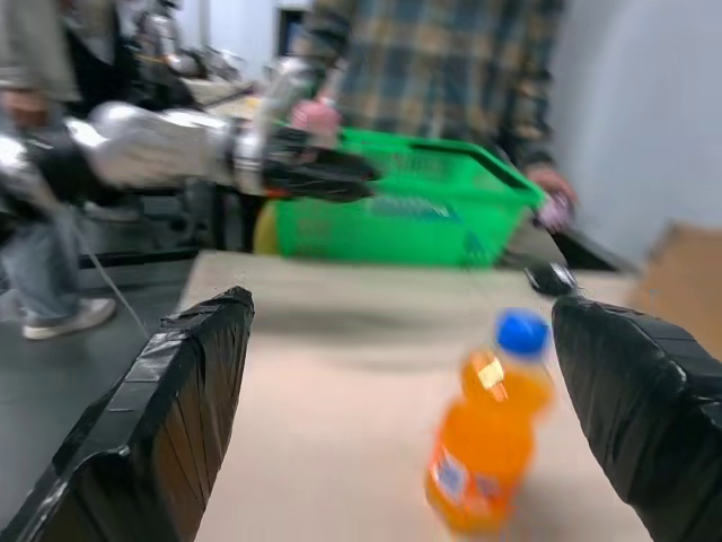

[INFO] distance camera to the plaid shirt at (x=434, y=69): 903 mm
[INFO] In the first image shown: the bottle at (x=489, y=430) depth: 255 mm
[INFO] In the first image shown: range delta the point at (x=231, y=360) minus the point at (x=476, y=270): -561 mm
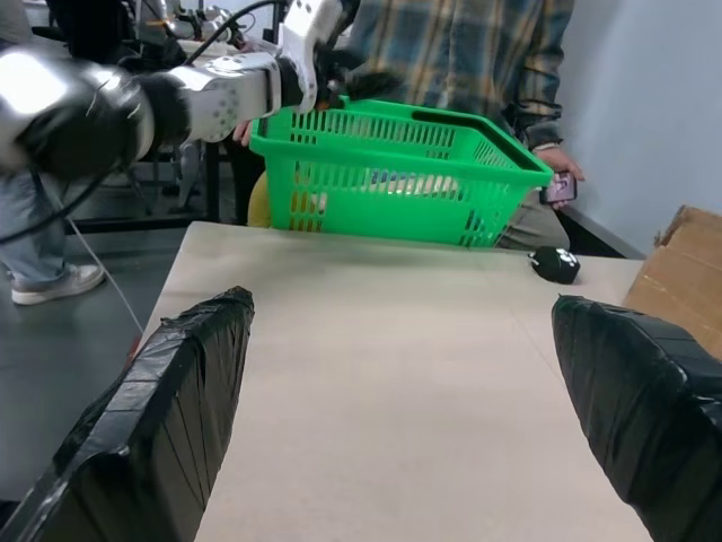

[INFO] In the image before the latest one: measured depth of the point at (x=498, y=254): 652 mm
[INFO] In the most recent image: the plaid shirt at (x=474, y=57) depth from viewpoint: 894 mm
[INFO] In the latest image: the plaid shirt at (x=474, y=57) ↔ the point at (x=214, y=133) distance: 690 mm
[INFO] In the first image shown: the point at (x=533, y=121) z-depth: 964 mm
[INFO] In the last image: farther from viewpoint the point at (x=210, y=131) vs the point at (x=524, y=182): the point at (x=524, y=182)
